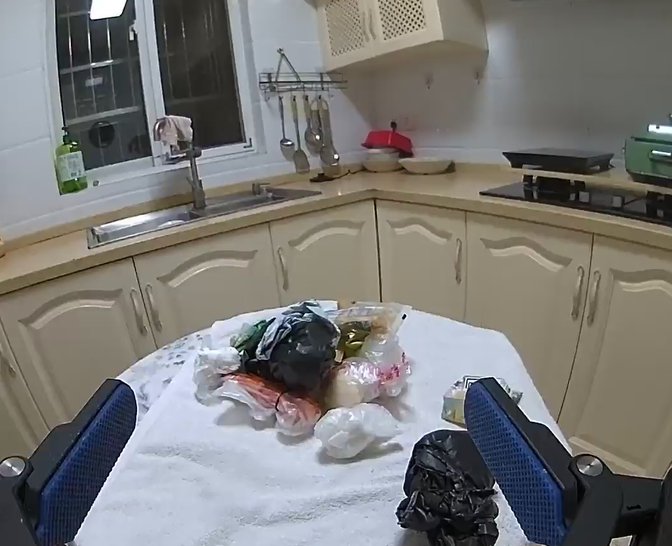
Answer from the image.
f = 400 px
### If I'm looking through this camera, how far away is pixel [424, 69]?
165.5 centimeters

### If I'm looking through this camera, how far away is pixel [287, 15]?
163.7 centimeters

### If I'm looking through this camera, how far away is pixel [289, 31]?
166.1 centimeters

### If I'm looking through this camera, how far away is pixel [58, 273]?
84.6 centimeters

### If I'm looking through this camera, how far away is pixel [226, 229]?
109.7 centimeters

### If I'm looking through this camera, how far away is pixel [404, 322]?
60.5 centimeters

